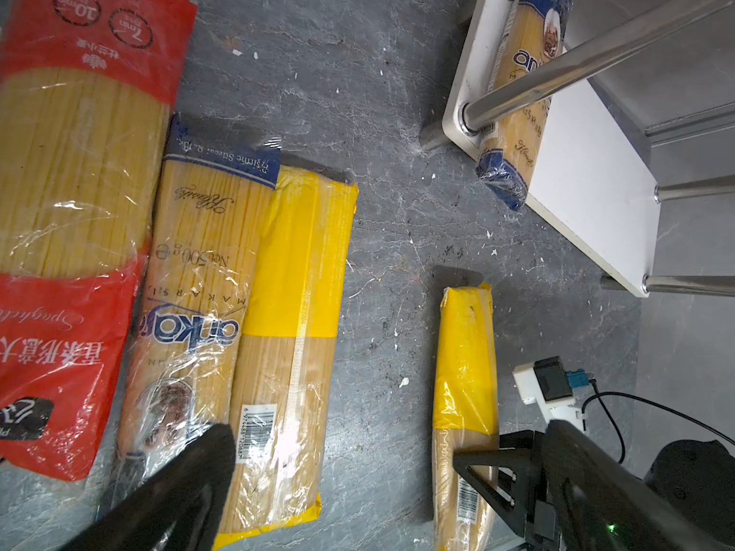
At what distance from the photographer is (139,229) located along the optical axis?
0.210m

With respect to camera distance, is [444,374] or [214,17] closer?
[214,17]

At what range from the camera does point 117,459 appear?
21.4 cm

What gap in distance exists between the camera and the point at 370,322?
12.72 inches

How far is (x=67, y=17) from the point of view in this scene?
7.30 inches

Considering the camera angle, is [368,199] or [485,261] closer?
[368,199]

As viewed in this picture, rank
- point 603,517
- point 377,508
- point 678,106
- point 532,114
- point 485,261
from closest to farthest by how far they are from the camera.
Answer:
point 603,517 < point 532,114 < point 377,508 < point 485,261 < point 678,106

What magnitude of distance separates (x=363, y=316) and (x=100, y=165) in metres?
0.218

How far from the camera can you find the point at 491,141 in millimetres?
279

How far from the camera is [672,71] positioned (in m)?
0.536

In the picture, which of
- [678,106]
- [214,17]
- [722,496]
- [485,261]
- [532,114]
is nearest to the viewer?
[722,496]

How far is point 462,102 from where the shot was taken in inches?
11.46

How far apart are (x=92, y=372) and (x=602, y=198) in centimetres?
56.6

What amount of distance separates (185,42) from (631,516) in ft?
1.009

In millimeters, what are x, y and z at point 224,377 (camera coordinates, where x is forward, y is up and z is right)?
(233, -65, -98)

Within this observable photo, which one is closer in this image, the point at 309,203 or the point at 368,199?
the point at 309,203

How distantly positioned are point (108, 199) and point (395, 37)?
0.974 feet

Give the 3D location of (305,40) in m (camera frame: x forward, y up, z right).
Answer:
(0.283, 0.197, -0.055)

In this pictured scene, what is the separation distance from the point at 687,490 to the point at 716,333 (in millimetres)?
632

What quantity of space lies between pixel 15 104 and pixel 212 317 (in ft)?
0.478

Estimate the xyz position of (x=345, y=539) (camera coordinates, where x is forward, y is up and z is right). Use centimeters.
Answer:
(31.6, -23.2, -1.9)

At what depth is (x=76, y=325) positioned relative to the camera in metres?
0.190

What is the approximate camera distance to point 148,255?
0.719 ft
